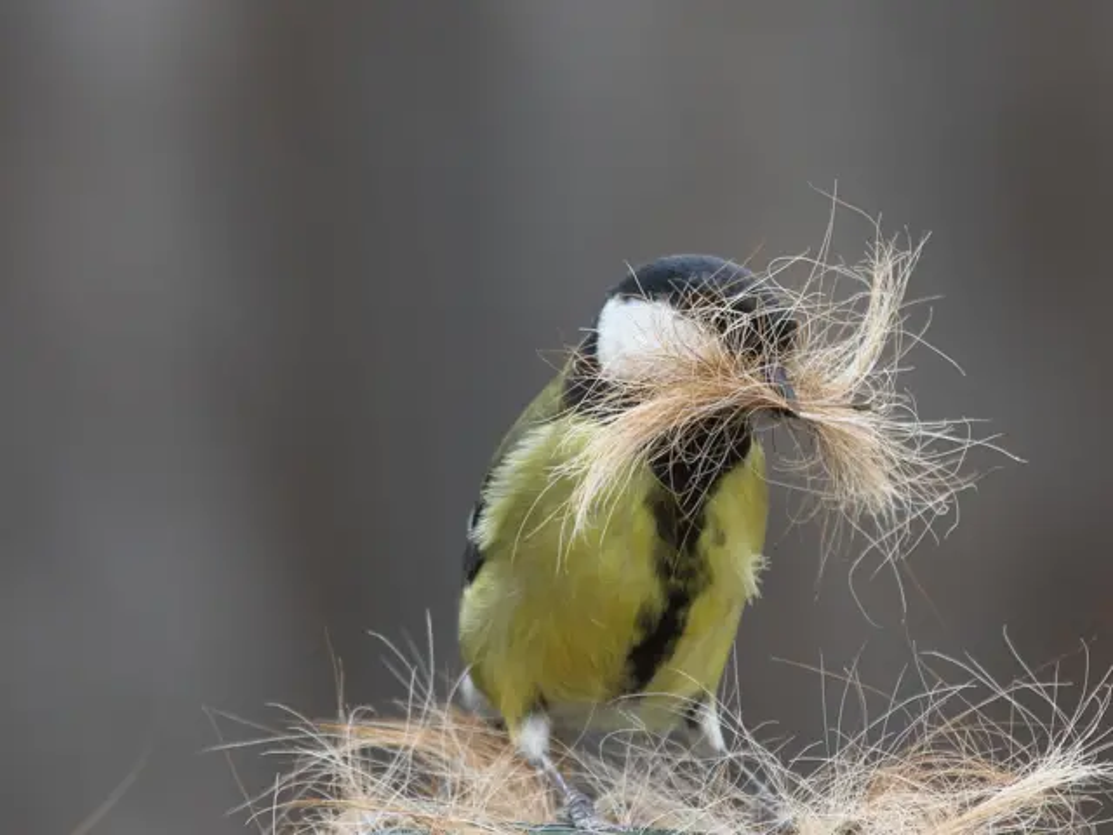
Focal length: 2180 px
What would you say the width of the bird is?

0.044m

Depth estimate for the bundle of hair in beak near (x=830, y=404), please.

0.284m

